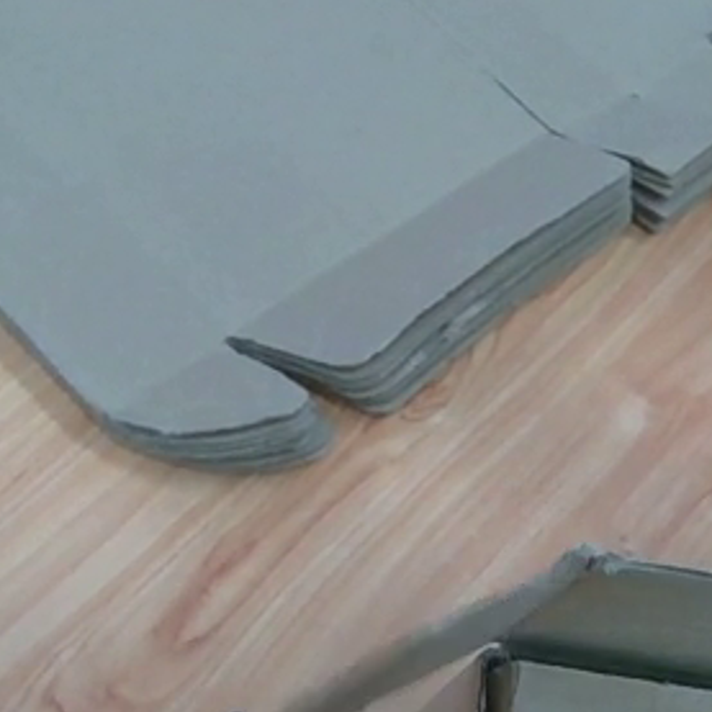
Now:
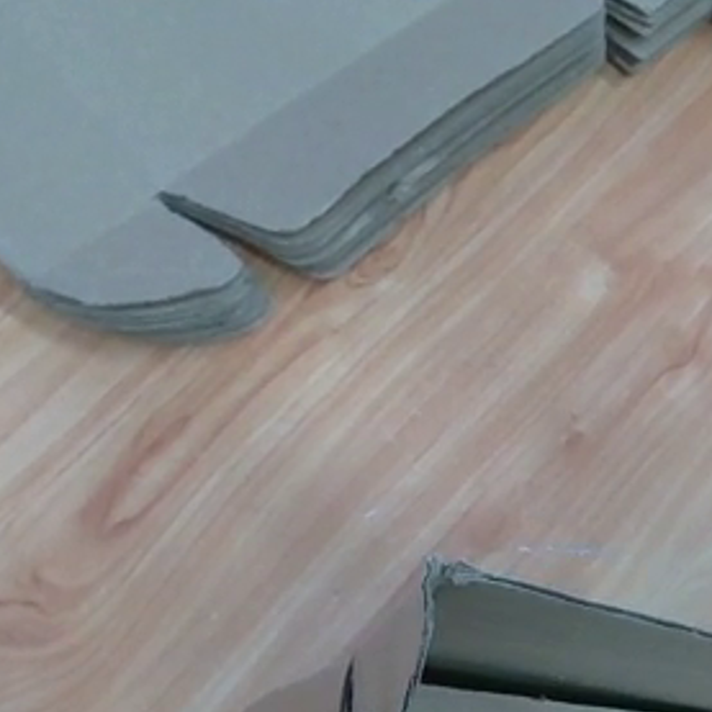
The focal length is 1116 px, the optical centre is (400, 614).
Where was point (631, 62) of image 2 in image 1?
[654, 221]
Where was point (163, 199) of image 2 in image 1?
[231, 343]
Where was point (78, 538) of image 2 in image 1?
[151, 654]
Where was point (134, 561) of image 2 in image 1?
[206, 676]
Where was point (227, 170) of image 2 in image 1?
[291, 317]
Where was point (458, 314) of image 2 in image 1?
[507, 445]
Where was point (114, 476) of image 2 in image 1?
[185, 596]
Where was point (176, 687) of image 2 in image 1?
out of view
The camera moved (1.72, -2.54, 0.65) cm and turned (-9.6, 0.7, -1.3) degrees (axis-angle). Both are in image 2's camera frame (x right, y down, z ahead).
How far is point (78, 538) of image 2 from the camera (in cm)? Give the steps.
Match in image 1: (151, 654)
Lens distortion: small
Corrected for the turn = (151, 654) rotated by (9.6, -0.7, 1.3) degrees = (136, 460)
Parallax in y = 460 − 538 = -78 px
Pixels from centre = 460 − 614 = -154 px
Depth = (focal length × move down − pixels from centre × move ahead) / parallax = (1116 × (-2.54) − (-154) × 0.65) / (-78) = (-2834.64 − (-100.1)) / (-78) = -2734.54 / (-78) = 35.1 cm
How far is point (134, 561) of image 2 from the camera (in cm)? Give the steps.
Match in image 1: (206, 676)
Lens distortion: small
Corrected for the turn = (206, 676) rotated by (9.6, -0.7, 1.3) degrees = (192, 484)
Parallax in y = 484 − 561 = -77 px
Pixels from centre = 484 − 614 = -130 px
Depth = (focal length × move down − pixels from centre × move ahead) / parallax = (1116 × (-2.54) − (-130) × 0.65) / (-77) = (-2834.64 − (-84.5)) / (-77) = -2750.14 / (-77) = 35.7 cm
